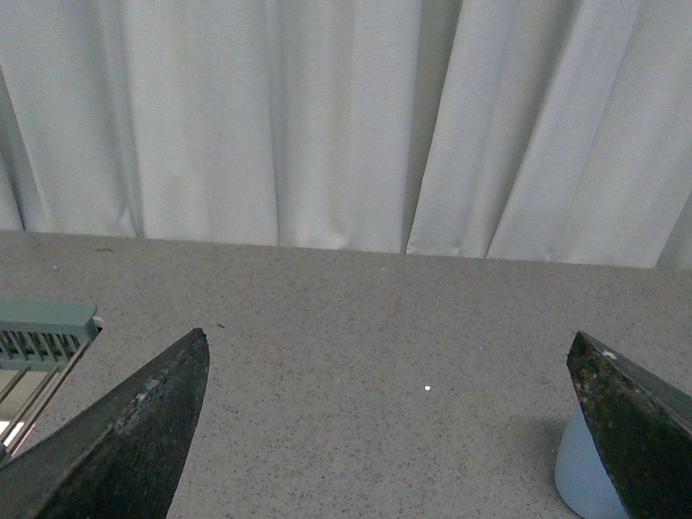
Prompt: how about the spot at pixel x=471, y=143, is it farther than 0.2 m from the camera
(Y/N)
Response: Y

